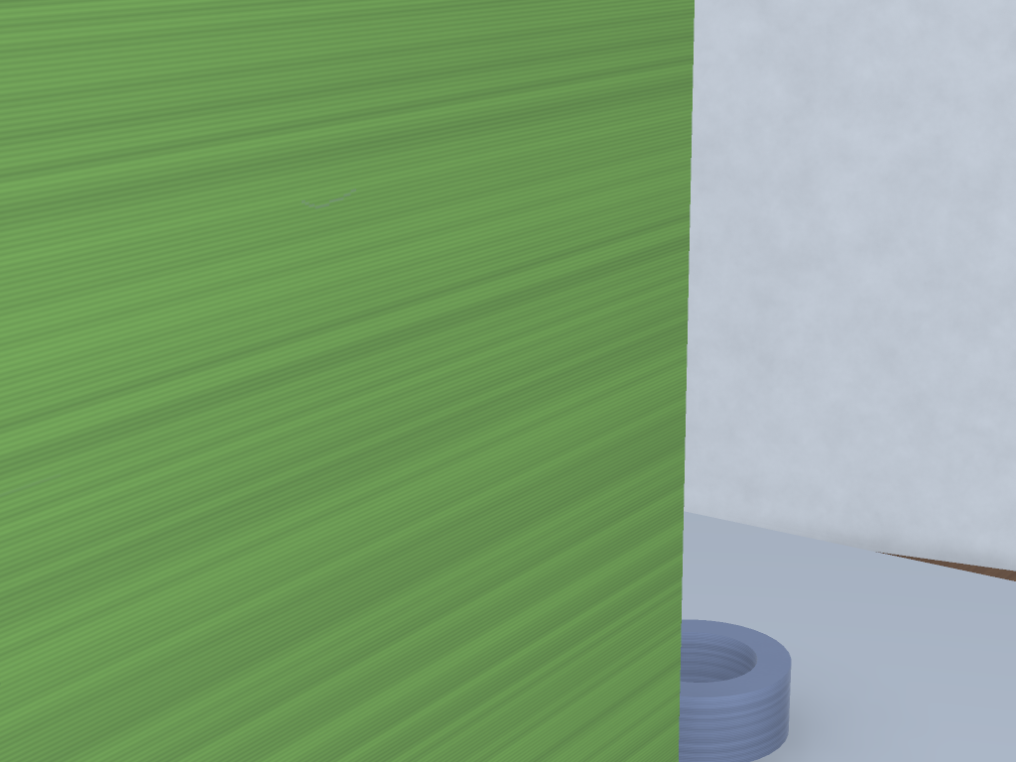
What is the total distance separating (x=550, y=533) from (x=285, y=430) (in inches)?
2.07

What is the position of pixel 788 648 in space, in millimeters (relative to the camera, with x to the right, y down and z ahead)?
(80, 76, 530)

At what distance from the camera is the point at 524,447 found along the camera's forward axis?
0.704ft

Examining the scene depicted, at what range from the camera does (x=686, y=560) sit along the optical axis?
599mm

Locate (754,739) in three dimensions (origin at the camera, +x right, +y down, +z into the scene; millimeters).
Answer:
(61, 89, 462)

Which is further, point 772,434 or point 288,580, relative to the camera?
point 772,434

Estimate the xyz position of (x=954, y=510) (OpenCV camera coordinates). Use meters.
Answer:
(0.680, 0.197, 2.833)

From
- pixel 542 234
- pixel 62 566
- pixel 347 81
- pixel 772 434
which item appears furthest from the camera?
pixel 772 434

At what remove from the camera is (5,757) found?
15.5 centimetres

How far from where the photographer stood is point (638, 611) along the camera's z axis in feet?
0.799

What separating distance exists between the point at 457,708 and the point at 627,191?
0.213ft

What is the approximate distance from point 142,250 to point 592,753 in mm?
108

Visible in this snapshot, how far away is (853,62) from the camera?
107.46 inches

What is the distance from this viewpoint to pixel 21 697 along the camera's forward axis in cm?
15.5

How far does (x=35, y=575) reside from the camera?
6.08 inches

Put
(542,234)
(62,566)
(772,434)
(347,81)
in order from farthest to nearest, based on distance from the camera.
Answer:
1. (772,434)
2. (542,234)
3. (347,81)
4. (62,566)

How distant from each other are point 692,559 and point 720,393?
2358 mm

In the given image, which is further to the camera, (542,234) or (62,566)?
(542,234)

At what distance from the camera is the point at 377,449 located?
0.191m

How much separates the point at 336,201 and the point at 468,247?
2.3cm

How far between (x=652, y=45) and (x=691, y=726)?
0.265 m

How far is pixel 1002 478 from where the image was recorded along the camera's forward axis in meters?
2.791

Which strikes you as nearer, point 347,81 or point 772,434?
point 347,81
